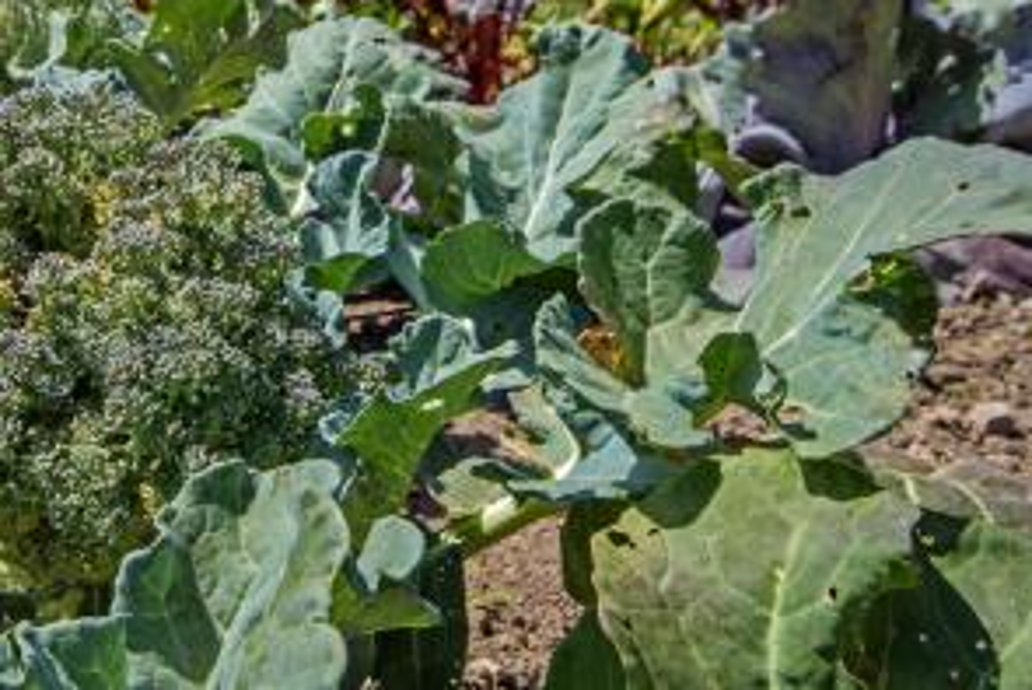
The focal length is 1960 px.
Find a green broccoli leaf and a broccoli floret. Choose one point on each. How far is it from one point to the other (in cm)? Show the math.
Green broccoli leaf: pixel (330, 99), depth ≈ 101.6 cm
Broccoli floret: pixel (50, 330), depth ≈ 90.6 cm
Gap across the image ≈ 17.1 cm
Depth gap = 101.6 - 90.6 = 11.0 cm
Total distance = √(gap across the image² + depth gap²) = √(17.1² + 11.0²) = 20.3 cm
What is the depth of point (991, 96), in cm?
130.9
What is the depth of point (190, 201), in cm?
91.7
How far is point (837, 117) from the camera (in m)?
1.267
